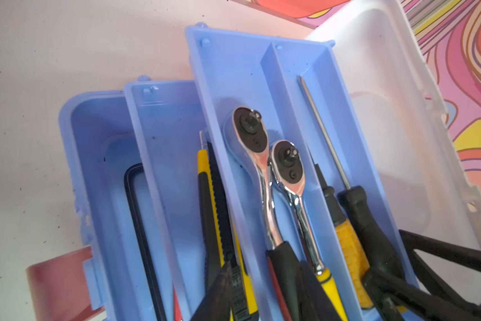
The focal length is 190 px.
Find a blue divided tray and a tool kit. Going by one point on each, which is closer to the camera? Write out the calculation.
Blue divided tray: pixel (247, 68), depth ~ 14.6 cm
Tool kit: pixel (226, 170), depth ~ 10.1 cm
Comparison: 10.1 < 14.6
Closer: tool kit
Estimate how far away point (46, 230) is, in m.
0.17
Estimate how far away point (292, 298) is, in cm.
9.5
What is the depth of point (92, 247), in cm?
13.0
